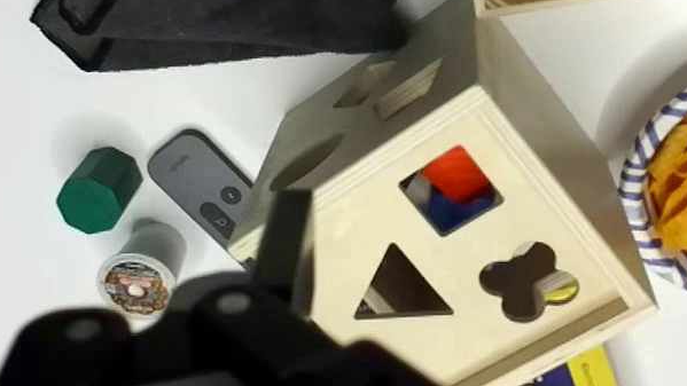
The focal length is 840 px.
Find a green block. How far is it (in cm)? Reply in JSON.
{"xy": [96, 194], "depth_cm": 49.6}
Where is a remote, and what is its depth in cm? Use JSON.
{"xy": [198, 176], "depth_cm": 52.3}
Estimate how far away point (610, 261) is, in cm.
37.6
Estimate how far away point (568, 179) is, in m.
0.382
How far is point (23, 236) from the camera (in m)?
0.565
